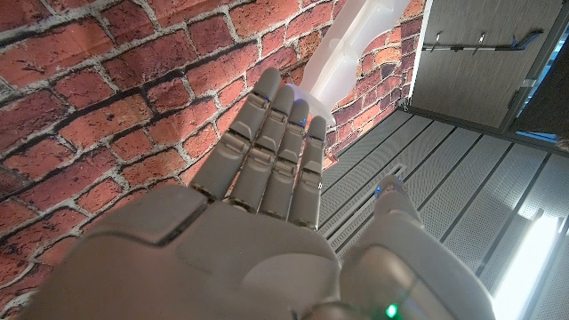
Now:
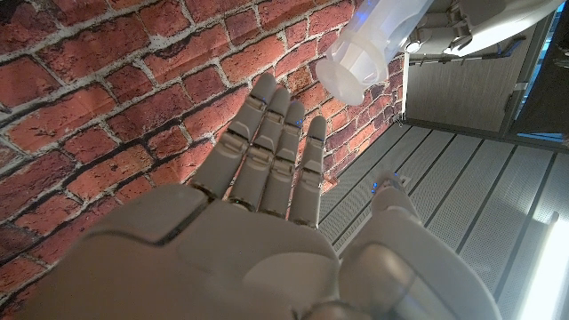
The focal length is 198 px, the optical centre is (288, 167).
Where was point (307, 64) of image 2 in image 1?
[320, 29]
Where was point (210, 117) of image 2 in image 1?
[215, 73]
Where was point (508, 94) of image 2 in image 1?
[515, 90]
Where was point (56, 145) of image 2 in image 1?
[46, 84]
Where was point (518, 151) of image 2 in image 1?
[514, 149]
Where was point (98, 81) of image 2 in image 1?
[93, 15]
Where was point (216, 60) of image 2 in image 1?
[225, 9]
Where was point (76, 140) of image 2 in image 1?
[68, 82]
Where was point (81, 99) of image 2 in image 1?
[74, 34]
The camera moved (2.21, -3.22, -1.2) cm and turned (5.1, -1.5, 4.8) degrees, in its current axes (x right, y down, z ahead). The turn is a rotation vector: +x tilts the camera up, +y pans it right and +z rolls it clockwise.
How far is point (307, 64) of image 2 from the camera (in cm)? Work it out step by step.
Match in image 1: (320, 29)
Lens distortion: small, but non-square pixels can throw off triangulation
Depth by eye ≈ 67.0 cm
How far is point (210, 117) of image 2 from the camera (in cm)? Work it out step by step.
Match in image 1: (215, 73)
Lens distortion: small, but non-square pixels can throw off triangulation
Depth by eye ≈ 50.9 cm
